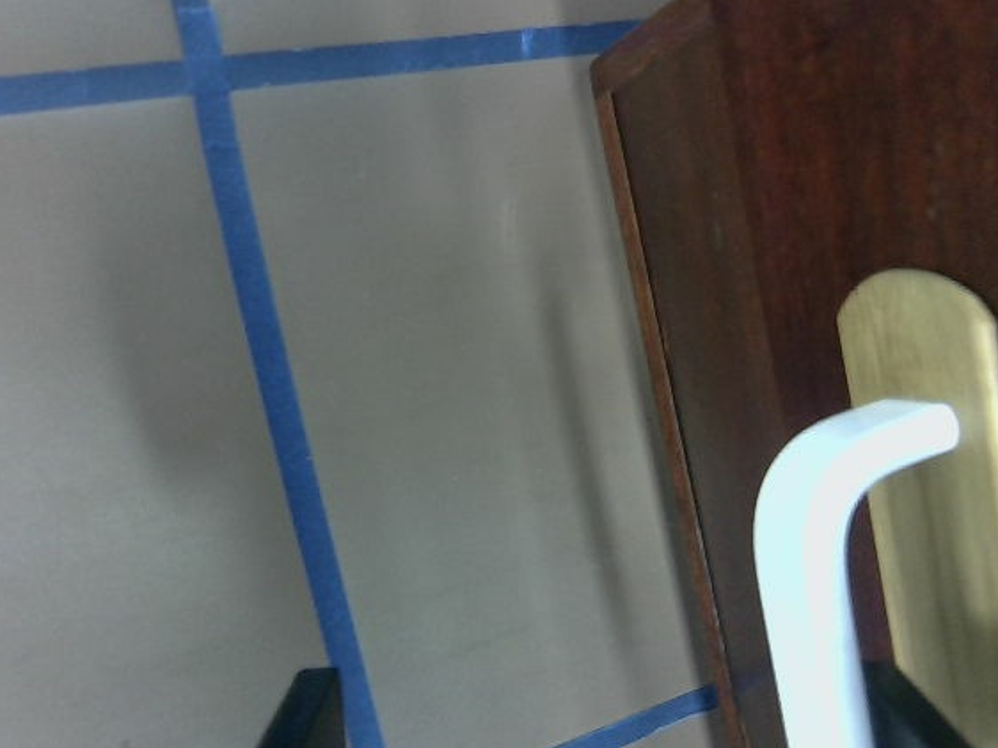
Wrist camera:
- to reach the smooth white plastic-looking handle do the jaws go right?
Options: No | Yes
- Yes
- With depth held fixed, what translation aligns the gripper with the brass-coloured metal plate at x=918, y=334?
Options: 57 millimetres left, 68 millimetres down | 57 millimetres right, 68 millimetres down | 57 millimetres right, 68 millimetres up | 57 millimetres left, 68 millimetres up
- 57 millimetres right, 68 millimetres up
